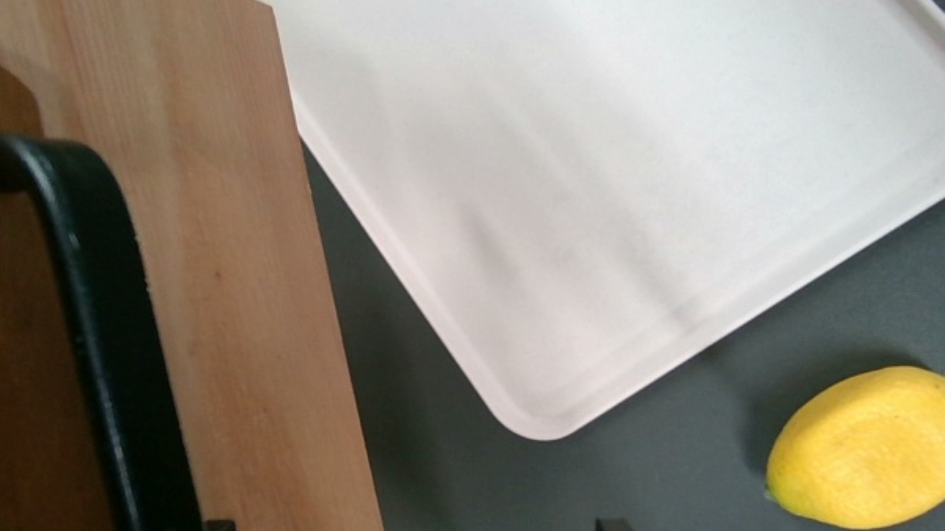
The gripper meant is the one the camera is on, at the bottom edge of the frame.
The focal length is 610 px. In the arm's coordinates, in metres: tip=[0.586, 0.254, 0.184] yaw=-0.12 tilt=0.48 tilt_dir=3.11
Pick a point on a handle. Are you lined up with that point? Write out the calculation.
Handle: at (120, 415)
Where the gripper would land: (600, 361)
Gap right in the image: about -0.018 m
Gap up in the image: about 0.046 m, ignoring height (the point only appears below the landing spot because of the viewpoint)
Image right, in the arm's axes = (cos(yaw), sin(yaw)) = (cos(-0.12), sin(-0.12)) = (0.993, -0.120)
Image up, in the arm's axes = (-sin(yaw), cos(yaw)) = (0.120, 0.993)
Move = gap right * image right + gap up * image up = -0.018 * (0.993, -0.120) + 0.046 * (0.120, 0.993) = (-0.012, 0.048) m
Target = tip + move = (0.586, 0.254) + (-0.012, 0.048) = (0.574, 0.302) m
Length of the move = sqrt((-0.012)^2 + 0.048^2) = 0.049 m
Lined up (within 0.02 m)? 0.049 >= 0.02, so no
